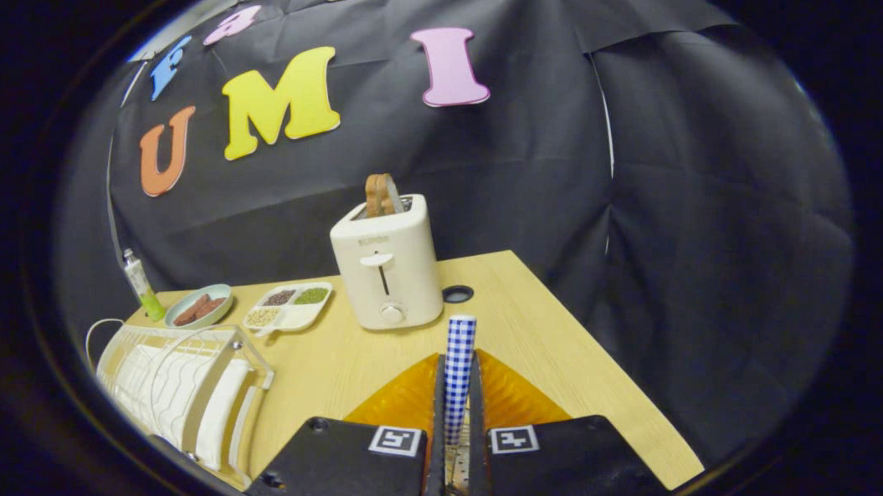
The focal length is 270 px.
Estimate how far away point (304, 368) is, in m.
0.273
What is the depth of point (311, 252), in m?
0.612
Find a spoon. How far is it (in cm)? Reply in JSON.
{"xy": [459, 369], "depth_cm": 10.9}
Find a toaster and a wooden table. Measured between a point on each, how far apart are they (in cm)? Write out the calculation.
Toaster: at (388, 270), depth ≈ 30.0 cm
Wooden table: at (551, 335), depth ≈ 29.5 cm
Gap in the image plane ≈ 21.2 cm
Depth gap = 30.0 - 29.5 = 0.5 cm
Straight-line distance = sqrt(gap in the image plane^2 + depth gap^2) = sqrt(21.2^2 + 0.5^2) = 21.2 cm
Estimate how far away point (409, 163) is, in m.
0.593
